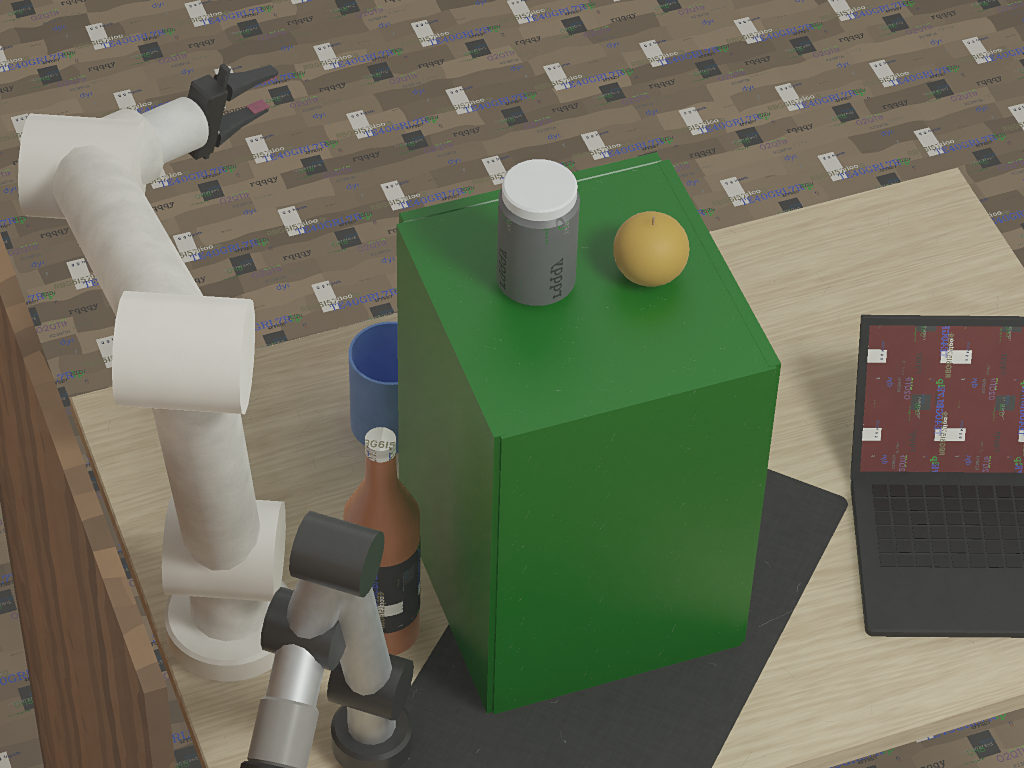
Question: Estimate the distance from the camera to the jar seen at column 537, row 232. (in meters) Leave out the unit.
Answer: 2.81

Question: At what distance from the camera does the bottle seen at column 401, row 542 appear in meters? Leave out the unit.
Answer: 3.02

Question: Can you tell how much farther the camera is from the point at column 312, row 498 than from the point at column 372, row 625 in meters? Leave out the unit.
Answer: 0.44

